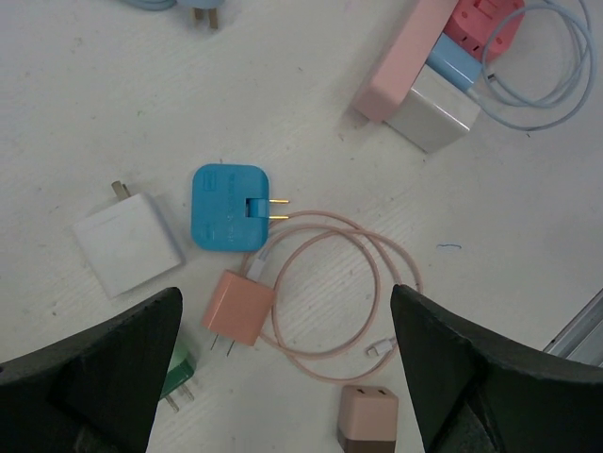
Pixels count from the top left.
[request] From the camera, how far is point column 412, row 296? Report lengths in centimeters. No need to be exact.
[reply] 13 cm
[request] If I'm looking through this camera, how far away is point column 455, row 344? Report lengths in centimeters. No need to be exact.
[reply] 9 cm
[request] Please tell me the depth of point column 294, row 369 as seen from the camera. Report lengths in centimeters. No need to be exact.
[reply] 29 cm
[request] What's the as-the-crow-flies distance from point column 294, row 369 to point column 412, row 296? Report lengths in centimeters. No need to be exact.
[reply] 19 cm
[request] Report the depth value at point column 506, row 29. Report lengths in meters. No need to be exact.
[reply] 0.30 m
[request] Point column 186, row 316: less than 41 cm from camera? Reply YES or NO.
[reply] YES
